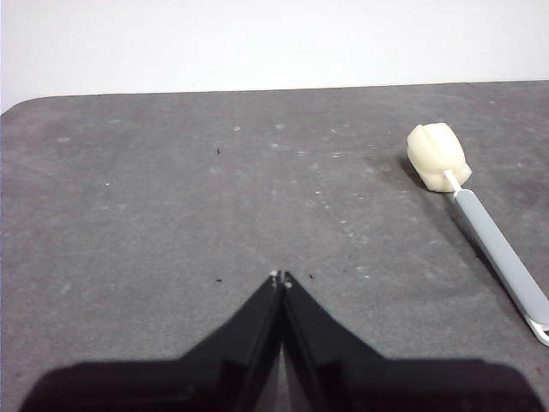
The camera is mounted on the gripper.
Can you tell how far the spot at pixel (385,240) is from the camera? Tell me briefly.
Roughly 353 mm from the viewpoint.
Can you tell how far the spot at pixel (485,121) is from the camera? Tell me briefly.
Roughly 627 mm from the viewpoint.
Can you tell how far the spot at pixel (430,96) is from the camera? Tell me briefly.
Roughly 736 mm from the viewpoint.
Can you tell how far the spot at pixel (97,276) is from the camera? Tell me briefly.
Roughly 310 mm from the viewpoint.
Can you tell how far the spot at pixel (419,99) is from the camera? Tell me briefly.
Roughly 725 mm from the viewpoint.
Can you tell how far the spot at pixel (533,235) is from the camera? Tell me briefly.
Roughly 358 mm from the viewpoint.
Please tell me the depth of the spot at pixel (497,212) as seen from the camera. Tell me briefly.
394 mm from the camera.
